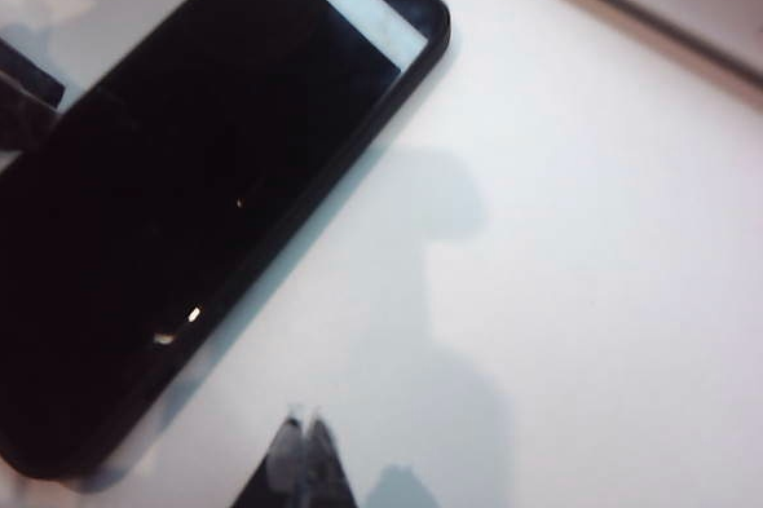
Prompt: Quick one: lateral offset from the jaws to the phone near (x=182, y=198), in centimetres? Roughly is fine. Format: JSON Use signs: + is right.
Response: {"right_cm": -4}

Prompt: Would moving the gripper 4 centimeters in its pointing direction leave it still before the phone near (x=182, y=198)? Format: JSON
Response: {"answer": true}

